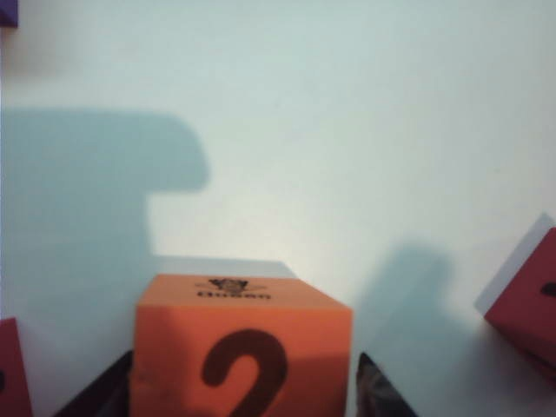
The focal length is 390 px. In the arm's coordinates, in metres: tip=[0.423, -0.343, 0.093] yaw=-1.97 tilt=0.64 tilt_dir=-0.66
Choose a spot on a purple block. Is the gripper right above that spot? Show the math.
Purple block: pixel (6, 22)
Going straight down, the gripper lands at: (246, 367)
Gap right in the picture ≈ -0.076 m
Gap up in the picture ≈ 0.097 m
Picture right, in the arm's axes = (cos(yaw), sin(yaw)) = (cos(-1.97), sin(-1.97)) = (-0.389, -0.921)
Picture up, in the arm's axes = (-sin(yaw), cos(yaw)) = (0.921, -0.389)
Move = gap right × picture right + gap up × picture up = -0.076 × (-0.389, -0.921) + 0.097 × (0.921, -0.389) = (0.119, 0.032) m
Target = tip + move = (0.423, -0.343) + (0.119, 0.032) = (0.542, -0.311) m
Length of the move = √(0.119² + 0.032²) = 0.123 m
Lined up (within 0.02 m)? 0.123 ≥ 0.02, so no
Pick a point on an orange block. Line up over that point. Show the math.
Orange block: pixel (228, 347)
Going straight down, the gripper lands at: (246, 367)
Gap right in the picture ≈ -0.005 m
Gap up in the picture ≈ 0.007 m
Picture right, in the arm's axes = (cos(yaw), sin(yaw)) = (cos(-1.97), sin(-1.97)) = (-0.389, -0.921)
Picture up, in the arm's axes = (-sin(yaw), cos(yaw)) = (0.921, -0.389)
Move = gap right × picture right + gap up × picture up = -0.005 × (-0.389, -0.921) + 0.007 × (0.921, -0.389) = (0.008, 0.002) m
Target = tip + move = (0.423, -0.343) + (0.008, 0.002) = (0.431, -0.341) m
Length of the move = √(0.008² + 0.002²) = 0.008 m
Lined up to begin with (within 0.02 m)? 0.008 < 0.02, so yes
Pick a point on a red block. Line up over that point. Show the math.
Red block: pixel (522, 313)
Going straight down, the gripper lands at: (246, 367)
Gap right in the picture ≈ 0.106 m
Gap up in the picture ≈ 0.007 m
Picture right, in the arm's axes = (cos(yaw), sin(yaw)) = (cos(-1.97), sin(-1.97)) = (-0.389, -0.921)
Picture up, in the arm's axes = (-sin(yaw), cos(yaw)) = (0.921, -0.389)
Move = gap right × picture right + gap up × picture up = 0.106 × (-0.389, -0.921) + 0.007 × (0.921, -0.389) = (-0.035, -0.100) m
Target = tip + move = (0.423, -0.343) + (-0.035, -0.100) = (0.388, -0.443) m
Length of the move = √((-0.035)² + (-0.100)²) = 0.106 m
Lined up to begin with (within 0.02 m)? 0.106 ≥ 0.02, so no
